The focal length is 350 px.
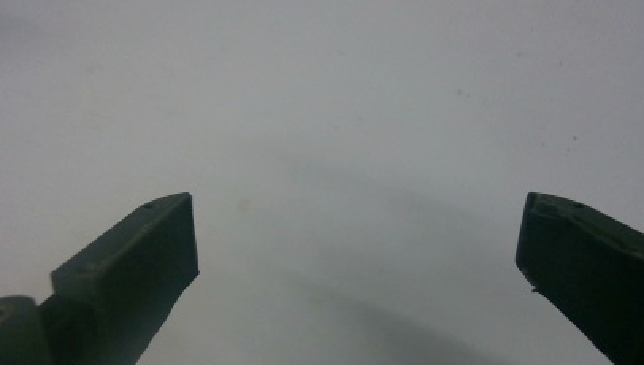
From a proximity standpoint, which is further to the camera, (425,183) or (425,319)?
(425,183)

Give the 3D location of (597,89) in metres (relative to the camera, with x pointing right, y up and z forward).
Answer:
(0.154, 0.052, 0.191)

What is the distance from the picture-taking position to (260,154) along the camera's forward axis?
0.601 ft

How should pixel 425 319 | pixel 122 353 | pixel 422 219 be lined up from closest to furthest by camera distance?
pixel 122 353 → pixel 425 319 → pixel 422 219

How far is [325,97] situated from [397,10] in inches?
3.66

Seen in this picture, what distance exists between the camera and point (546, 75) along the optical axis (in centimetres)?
19.9

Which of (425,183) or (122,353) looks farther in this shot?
(425,183)

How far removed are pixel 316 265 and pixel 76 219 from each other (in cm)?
12.2

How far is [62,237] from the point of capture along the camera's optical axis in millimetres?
166

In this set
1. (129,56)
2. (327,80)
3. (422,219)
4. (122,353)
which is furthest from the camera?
(129,56)

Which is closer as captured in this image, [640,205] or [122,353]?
[122,353]

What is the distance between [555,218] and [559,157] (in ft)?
0.378

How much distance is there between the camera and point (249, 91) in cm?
20.7

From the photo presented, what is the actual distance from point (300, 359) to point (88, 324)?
3.60 inches

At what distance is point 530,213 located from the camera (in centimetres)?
8.5

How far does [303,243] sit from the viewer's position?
0.514 ft

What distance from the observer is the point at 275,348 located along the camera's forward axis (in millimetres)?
135

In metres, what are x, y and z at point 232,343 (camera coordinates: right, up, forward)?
(-0.036, -0.064, 0.137)

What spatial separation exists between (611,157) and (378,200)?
4.65 inches

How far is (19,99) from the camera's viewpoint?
0.218 m

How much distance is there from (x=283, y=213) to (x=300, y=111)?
0.064m

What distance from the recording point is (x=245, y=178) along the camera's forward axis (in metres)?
0.177

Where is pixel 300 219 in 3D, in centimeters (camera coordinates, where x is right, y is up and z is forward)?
(-1.0, -1.8, 16.3)
